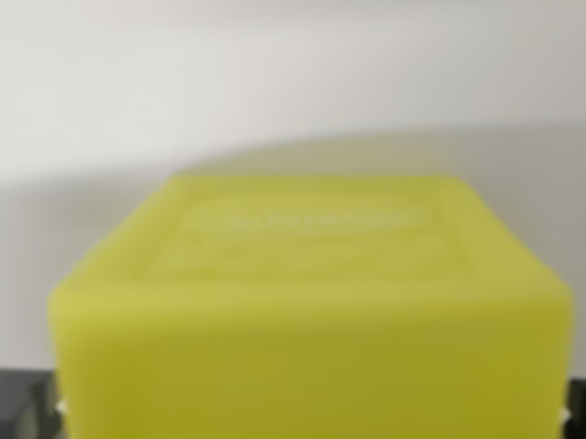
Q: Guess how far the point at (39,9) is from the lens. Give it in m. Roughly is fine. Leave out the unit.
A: 0.11
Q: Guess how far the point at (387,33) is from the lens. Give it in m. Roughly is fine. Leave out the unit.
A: 0.11
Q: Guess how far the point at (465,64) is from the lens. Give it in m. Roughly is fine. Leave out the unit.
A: 0.11
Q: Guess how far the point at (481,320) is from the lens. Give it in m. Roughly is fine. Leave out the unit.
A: 0.07
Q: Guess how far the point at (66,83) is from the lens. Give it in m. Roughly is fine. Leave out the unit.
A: 0.11
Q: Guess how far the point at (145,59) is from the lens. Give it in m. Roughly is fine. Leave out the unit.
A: 0.11
